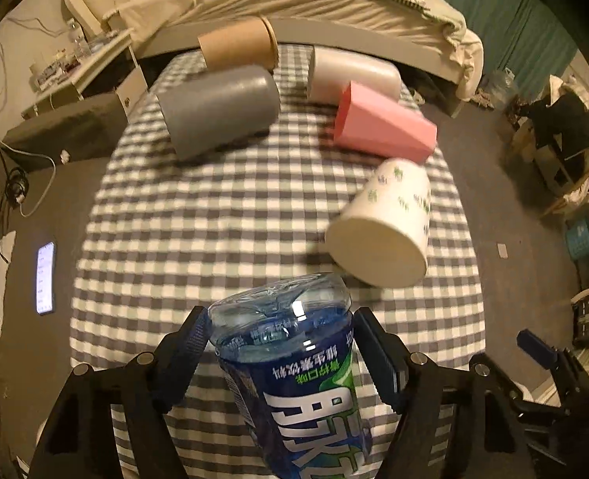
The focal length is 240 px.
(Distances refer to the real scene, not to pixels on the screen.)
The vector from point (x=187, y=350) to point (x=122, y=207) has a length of 6.9 in.
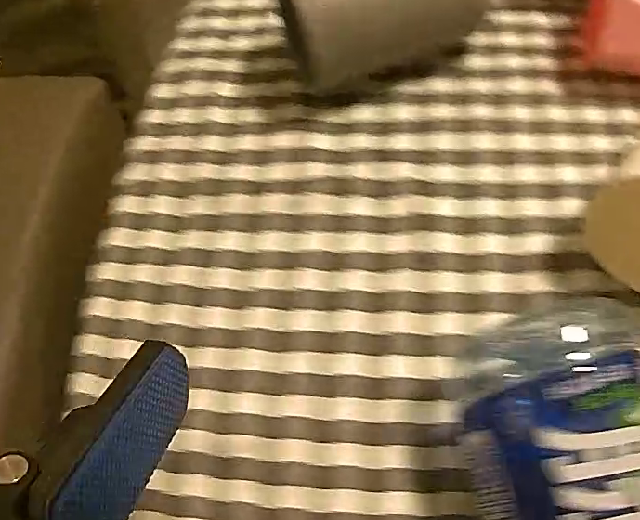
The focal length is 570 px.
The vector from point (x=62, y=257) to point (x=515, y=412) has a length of 22.4 in.
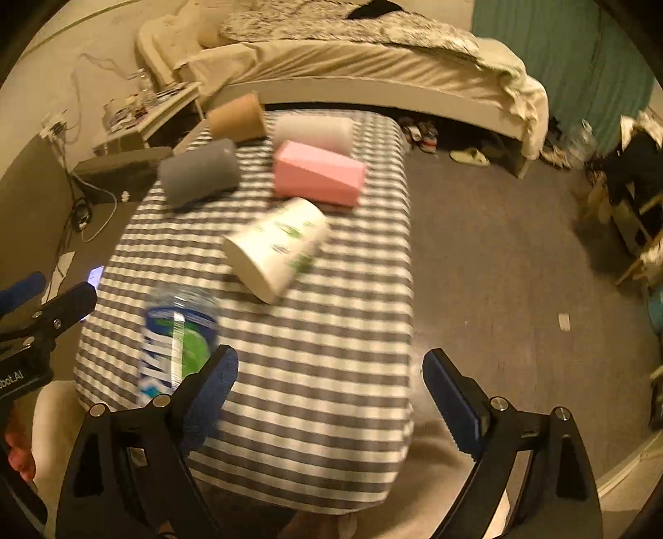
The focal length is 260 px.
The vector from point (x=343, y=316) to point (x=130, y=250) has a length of 11.9 in.
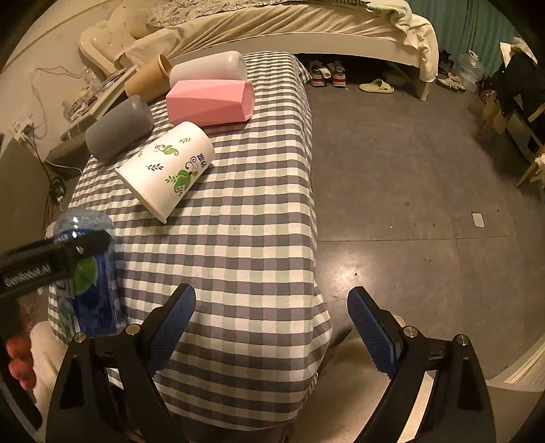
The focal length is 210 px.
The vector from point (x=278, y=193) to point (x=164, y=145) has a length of 4.3 in.
